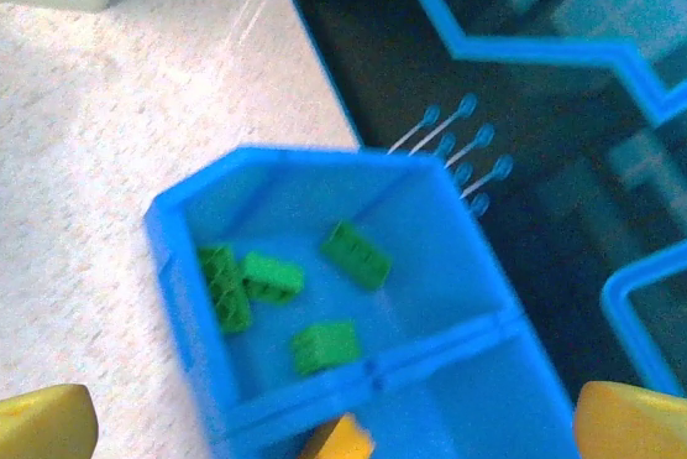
### Give the along-axis distance from the fingertip plane to the green lego at column 345, row 248. I need it in cm.
30.9 cm

### How far should you strafe to line up with the green lego at column 345, row 248, in cm?
right: 1.4 cm

